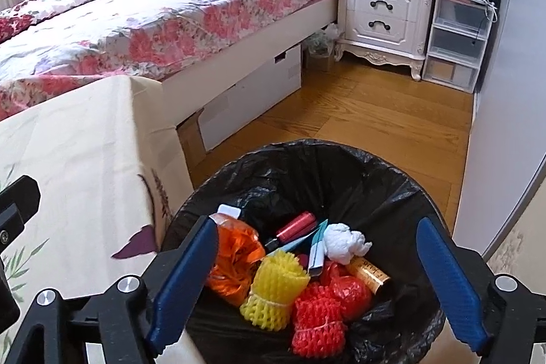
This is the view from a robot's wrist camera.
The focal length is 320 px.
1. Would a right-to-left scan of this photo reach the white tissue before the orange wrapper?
yes
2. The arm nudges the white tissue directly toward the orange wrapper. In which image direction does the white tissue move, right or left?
left
